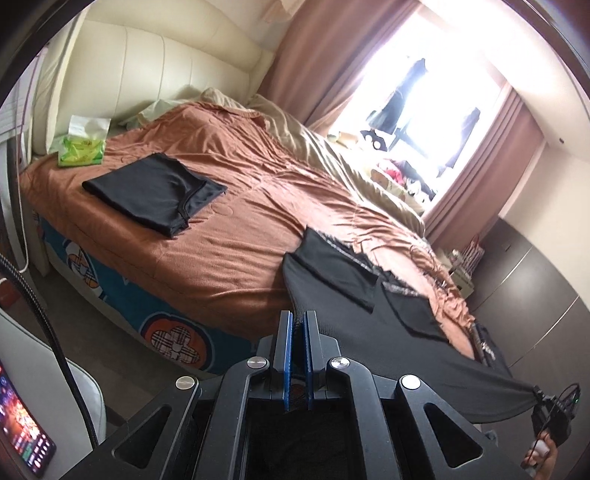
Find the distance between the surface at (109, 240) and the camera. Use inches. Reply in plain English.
That's 11.8 in.

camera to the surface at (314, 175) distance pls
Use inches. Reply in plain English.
I'd estimate 46.5 in.

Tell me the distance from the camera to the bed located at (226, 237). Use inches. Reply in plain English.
18.7 in from the camera.

